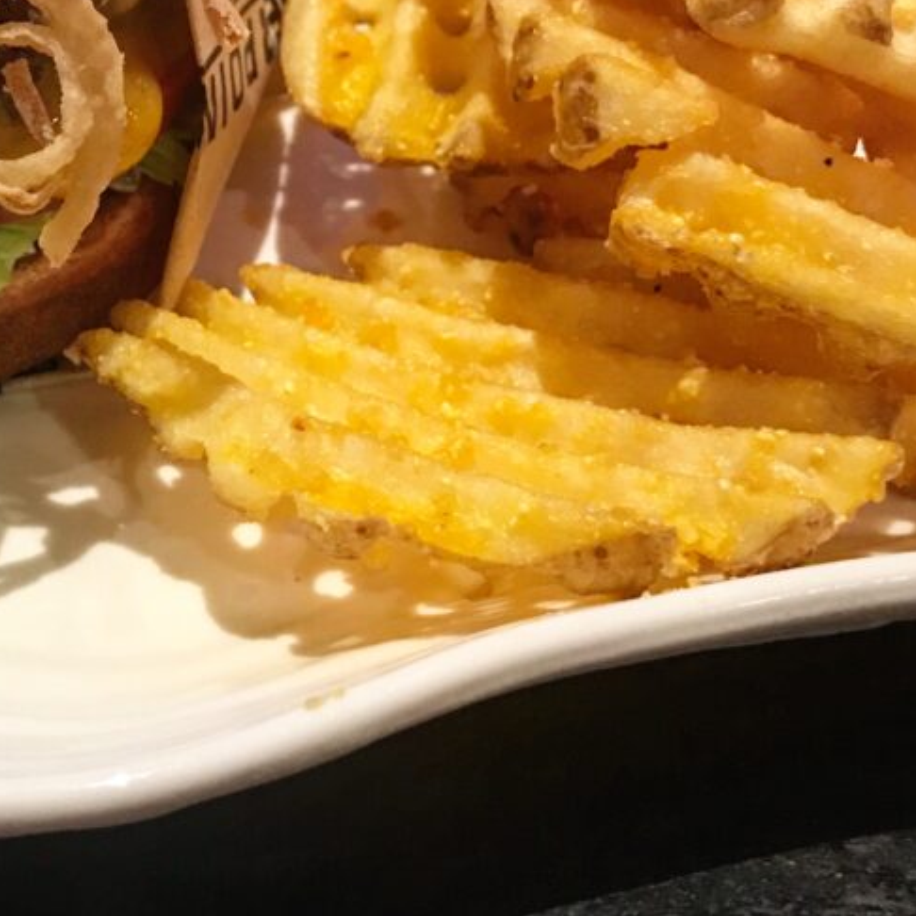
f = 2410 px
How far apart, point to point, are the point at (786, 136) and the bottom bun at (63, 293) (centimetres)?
around 8.9 cm
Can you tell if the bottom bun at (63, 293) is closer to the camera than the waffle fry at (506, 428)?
no
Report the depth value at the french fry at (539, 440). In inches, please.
around 10.0 in
